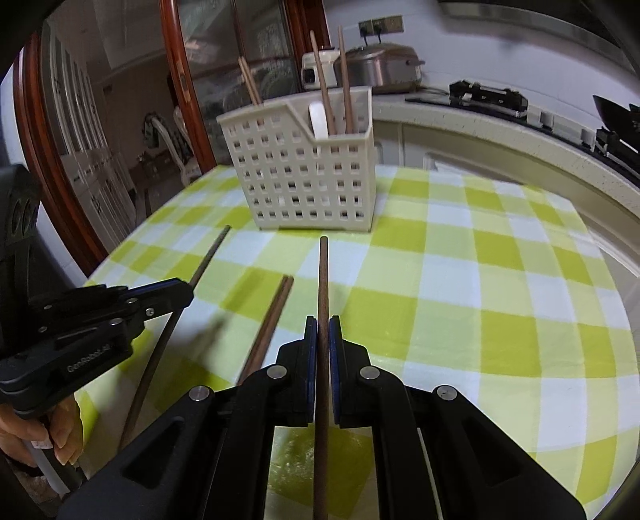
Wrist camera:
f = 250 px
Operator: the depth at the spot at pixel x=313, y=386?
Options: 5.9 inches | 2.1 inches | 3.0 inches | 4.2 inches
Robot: 3.0 inches
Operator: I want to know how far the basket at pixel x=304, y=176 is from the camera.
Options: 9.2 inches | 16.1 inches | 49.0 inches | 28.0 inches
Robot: 9.2 inches
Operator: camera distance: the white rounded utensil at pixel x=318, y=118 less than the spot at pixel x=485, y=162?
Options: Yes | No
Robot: Yes
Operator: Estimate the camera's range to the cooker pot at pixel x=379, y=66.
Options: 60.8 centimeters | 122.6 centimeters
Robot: 60.8 centimeters
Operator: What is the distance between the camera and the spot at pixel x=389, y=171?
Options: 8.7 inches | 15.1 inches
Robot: 15.1 inches
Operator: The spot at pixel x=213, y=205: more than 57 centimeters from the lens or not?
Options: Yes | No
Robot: No
